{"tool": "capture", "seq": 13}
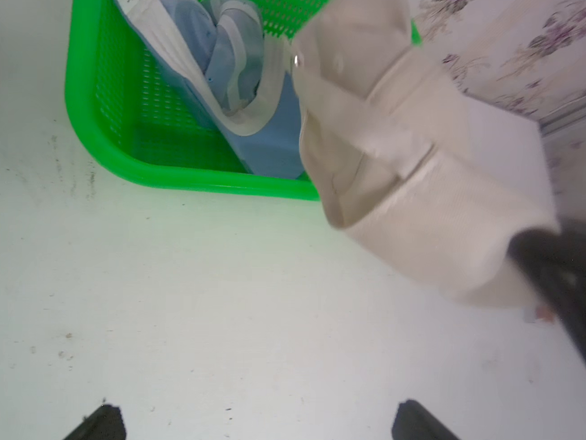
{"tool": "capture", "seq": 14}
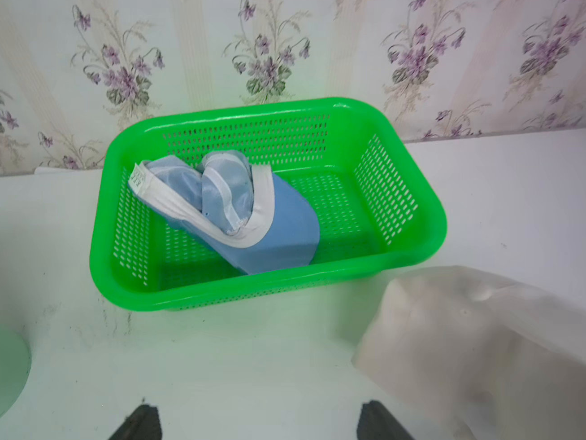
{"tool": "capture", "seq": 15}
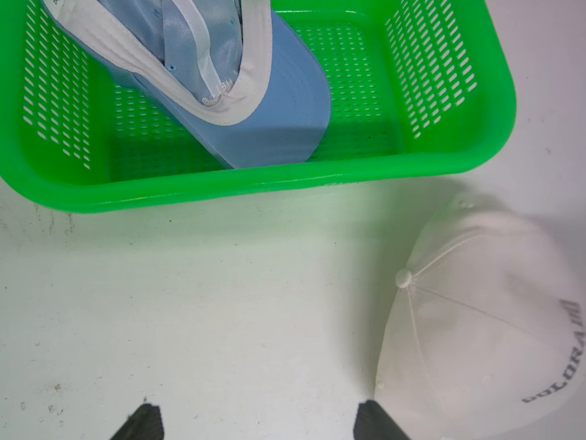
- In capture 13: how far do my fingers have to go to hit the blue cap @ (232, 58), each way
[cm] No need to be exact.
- Reaching the blue cap @ (232, 58) means the fingers travel 3 cm left, 11 cm up and 28 cm forward.
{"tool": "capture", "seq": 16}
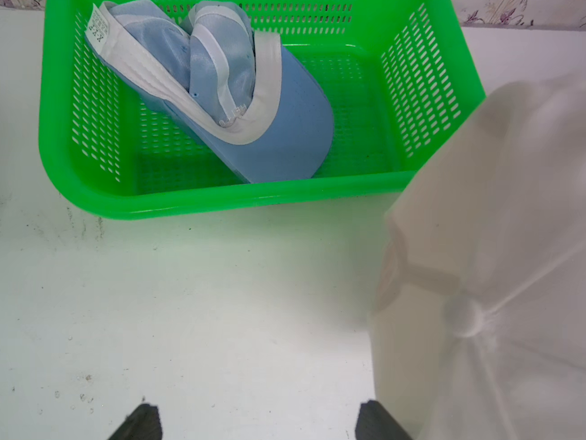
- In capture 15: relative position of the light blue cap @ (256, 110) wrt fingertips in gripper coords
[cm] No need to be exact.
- In the end effector's own frame, reaching the light blue cap @ (256, 110) takes a move of 0 cm left, 6 cm up and 27 cm forward.
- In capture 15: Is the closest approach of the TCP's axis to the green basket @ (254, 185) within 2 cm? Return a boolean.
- False
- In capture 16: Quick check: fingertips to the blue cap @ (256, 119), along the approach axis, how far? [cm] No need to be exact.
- Projected onto the approach axis, the distance from the fingertips to the blue cap @ (256, 119) comes to 30 cm.
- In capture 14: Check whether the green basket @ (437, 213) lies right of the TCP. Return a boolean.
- True
